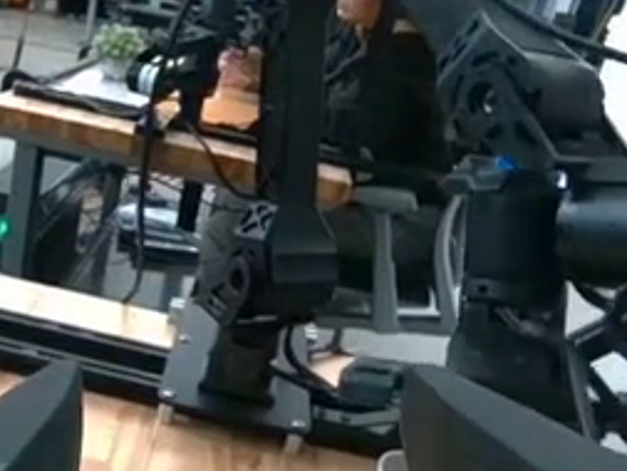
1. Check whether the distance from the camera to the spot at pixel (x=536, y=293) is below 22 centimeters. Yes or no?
No.
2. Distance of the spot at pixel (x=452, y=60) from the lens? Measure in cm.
50.8 centimeters.
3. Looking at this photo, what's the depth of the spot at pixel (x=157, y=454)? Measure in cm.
58.9 centimeters.
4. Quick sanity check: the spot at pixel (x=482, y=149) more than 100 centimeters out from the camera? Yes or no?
No.
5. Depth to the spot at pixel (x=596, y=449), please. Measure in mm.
83 millimeters.
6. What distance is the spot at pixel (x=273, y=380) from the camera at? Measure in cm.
68.3 centimeters.
